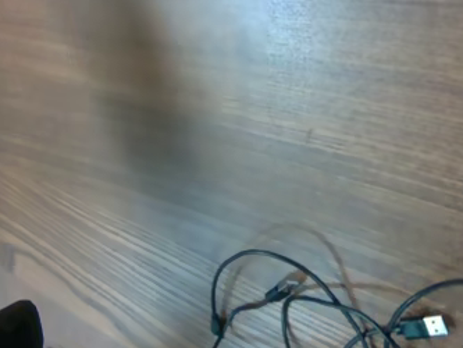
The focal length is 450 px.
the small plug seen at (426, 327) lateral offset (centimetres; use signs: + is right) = 11
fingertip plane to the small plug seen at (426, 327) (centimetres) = 15
